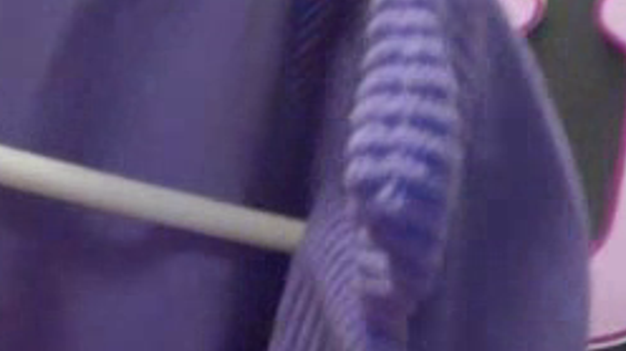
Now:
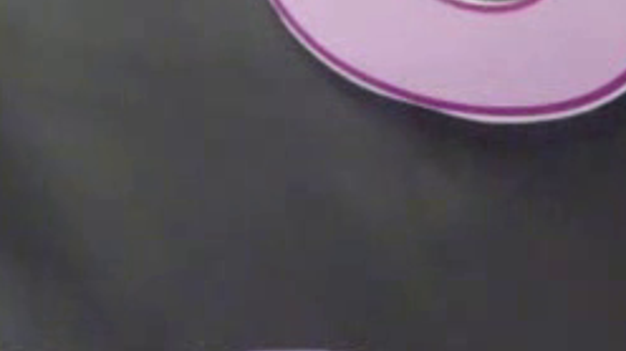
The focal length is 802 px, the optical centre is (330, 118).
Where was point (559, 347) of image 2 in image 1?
out of view
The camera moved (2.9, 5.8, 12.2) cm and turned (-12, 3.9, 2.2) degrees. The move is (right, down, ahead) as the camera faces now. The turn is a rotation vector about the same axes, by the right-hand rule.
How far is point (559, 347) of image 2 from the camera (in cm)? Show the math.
Match in image 1: out of view, so can't triangulate
Depth by eye ≈ 40.9 cm
